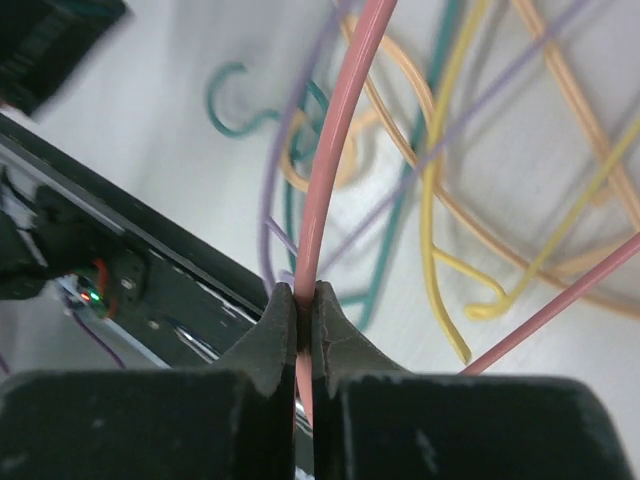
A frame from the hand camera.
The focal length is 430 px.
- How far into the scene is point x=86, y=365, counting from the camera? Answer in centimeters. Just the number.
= 55
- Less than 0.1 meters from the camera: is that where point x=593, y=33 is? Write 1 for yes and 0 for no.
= 0
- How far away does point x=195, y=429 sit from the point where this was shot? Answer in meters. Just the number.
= 0.03
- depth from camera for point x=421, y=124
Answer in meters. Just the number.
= 0.31
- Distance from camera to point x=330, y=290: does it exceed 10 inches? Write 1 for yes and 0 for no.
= 0
